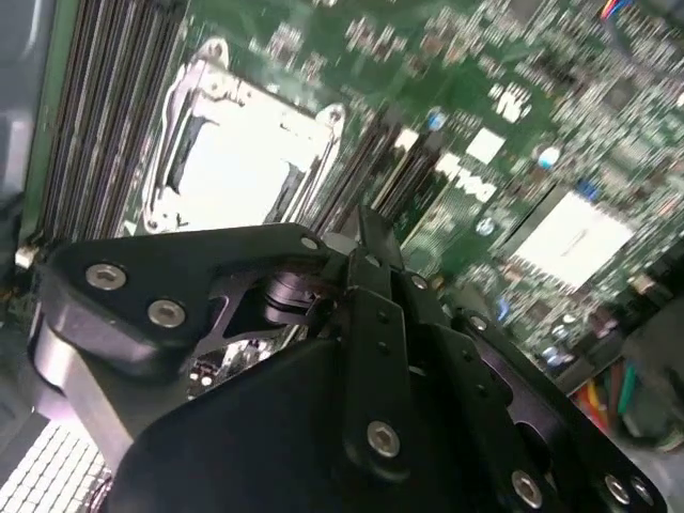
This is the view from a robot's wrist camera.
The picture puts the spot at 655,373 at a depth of 19.7 centimetres.
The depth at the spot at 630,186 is 20.0 centimetres.
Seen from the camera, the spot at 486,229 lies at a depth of 21.4 centimetres.
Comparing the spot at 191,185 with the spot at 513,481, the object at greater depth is the spot at 191,185.
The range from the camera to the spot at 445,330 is 10.5 centimetres.
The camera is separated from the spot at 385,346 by 8.7 centimetres.
